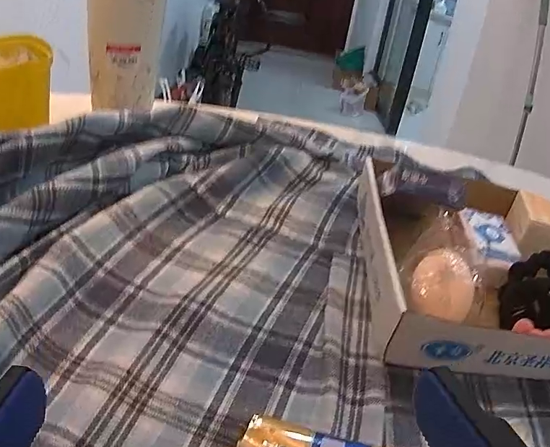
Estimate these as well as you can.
For this image, determine the depth of the spot at (40, 21). Roughly is fine. Answer: 0.87 m
Say the depth of the spot at (223, 315). Roughly is fine. Answer: 0.24 m
Identify whichever of the spot at (340, 424) and the spot at (317, 82) lies farther from the camera. Answer: the spot at (317, 82)
Estimate the camera's range to the spot at (53, 321). Roughly is fine. Answer: 0.20 m
Could you estimate how far the spot at (382, 437) is from the camera? Roughly is fine. Answer: 0.19 m
